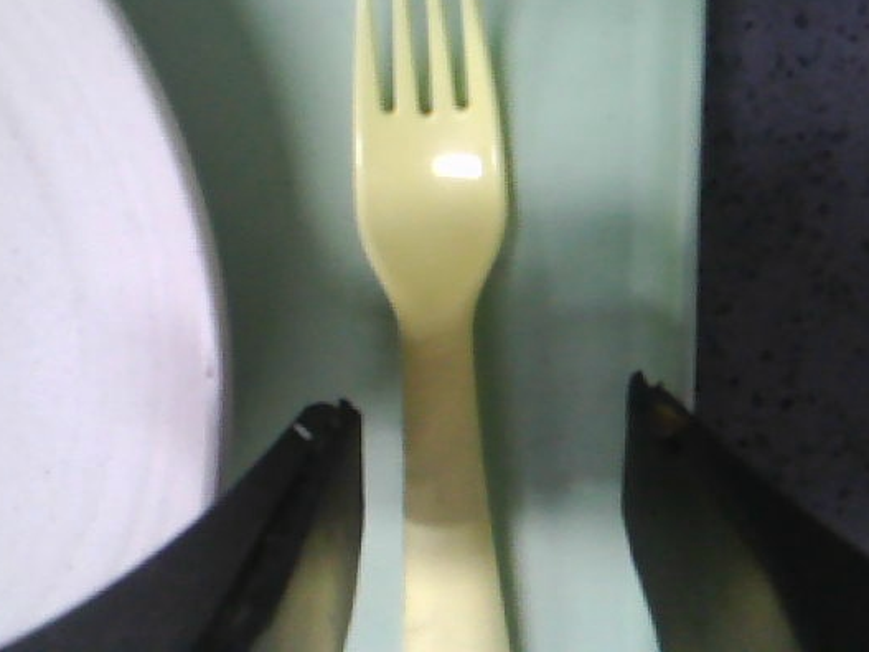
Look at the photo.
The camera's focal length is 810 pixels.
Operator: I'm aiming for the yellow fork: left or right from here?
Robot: left
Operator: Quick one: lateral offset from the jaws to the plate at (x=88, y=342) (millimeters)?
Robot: left by 73
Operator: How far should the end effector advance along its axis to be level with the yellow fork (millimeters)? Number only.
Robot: 33
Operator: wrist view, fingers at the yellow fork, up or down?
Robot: up
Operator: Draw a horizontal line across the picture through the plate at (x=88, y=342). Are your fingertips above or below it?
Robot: below
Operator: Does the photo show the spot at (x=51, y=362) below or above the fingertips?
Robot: above
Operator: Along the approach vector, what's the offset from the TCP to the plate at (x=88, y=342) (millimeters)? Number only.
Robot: 33
